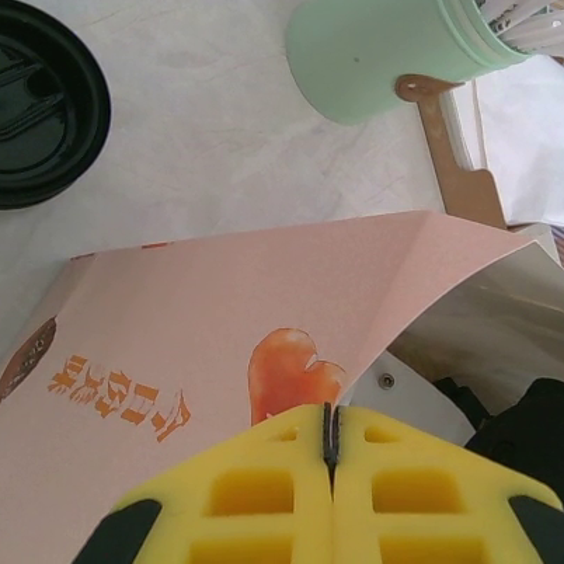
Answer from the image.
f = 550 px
Question: From the camera's view, which way should the mint mug be slid if it is meant to get closer to the loose lid sideways: right or left? Format: JSON
Answer: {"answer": "left"}

Question: With image x growing to the right, if the target is the mint mug and the gripper is at the loose lid, is the error (target x minus gripper x) positive or negative? Format: JSON
Answer: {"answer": "positive"}

